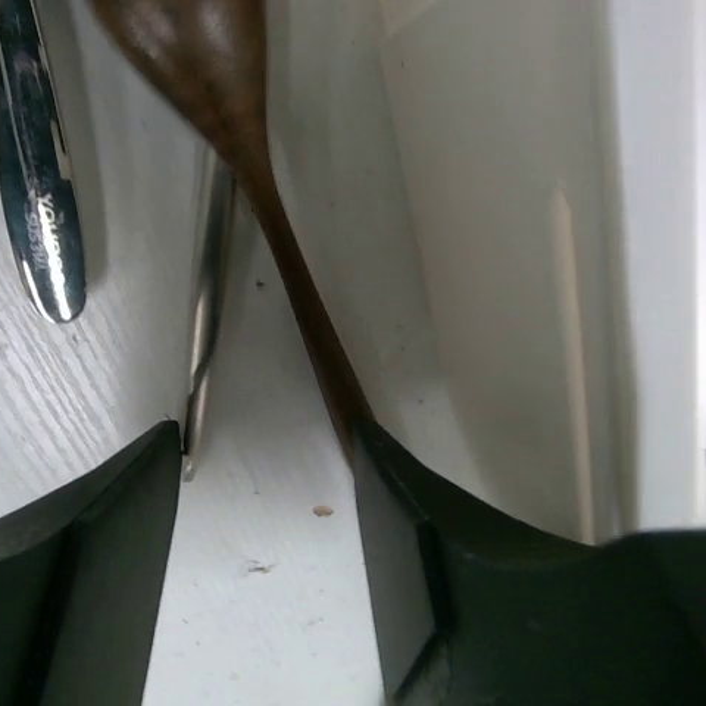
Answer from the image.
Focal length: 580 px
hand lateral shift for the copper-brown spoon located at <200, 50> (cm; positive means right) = -1.1
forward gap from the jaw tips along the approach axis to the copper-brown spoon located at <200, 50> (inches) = 1.3
